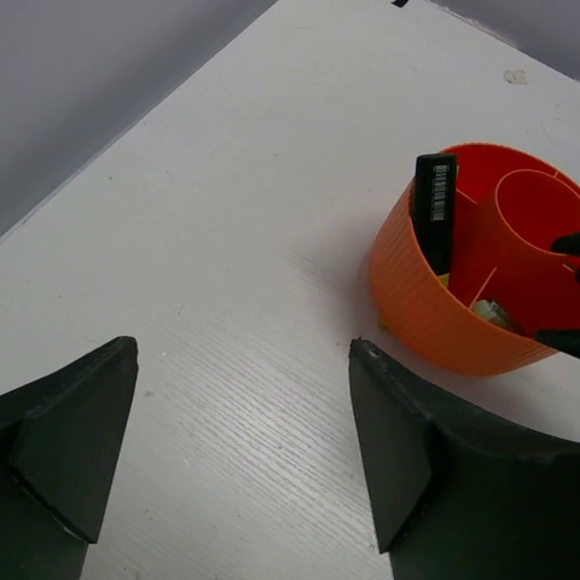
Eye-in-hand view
Euclidean distance to the round red-orange container at [504, 265] from fingertips: 207 mm
